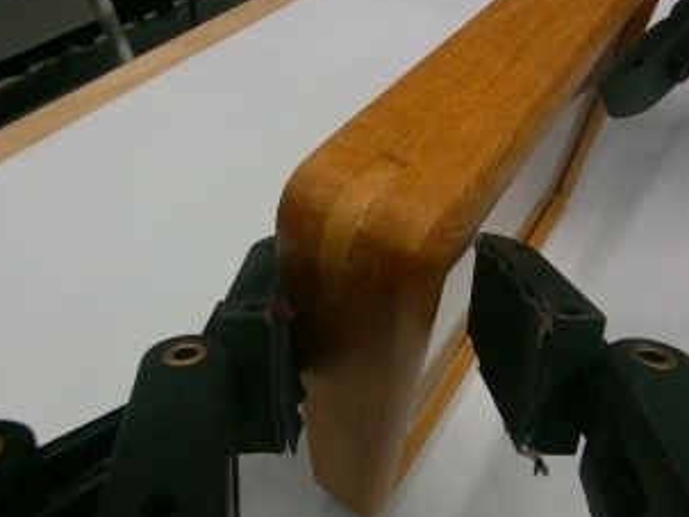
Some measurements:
Say which is nearer to the lens: the spot at 210,338 or the spot at 665,272. the spot at 210,338
Distance of the spot at 510,137 relative to the spot at 17,208? 285 mm
What's the camera depth reading for the spot at 7,149? 352 mm
Which is nearer in depth, the spot at 485,449 or the spot at 658,308? the spot at 485,449
depth from camera for the spot at 510,137 80 mm
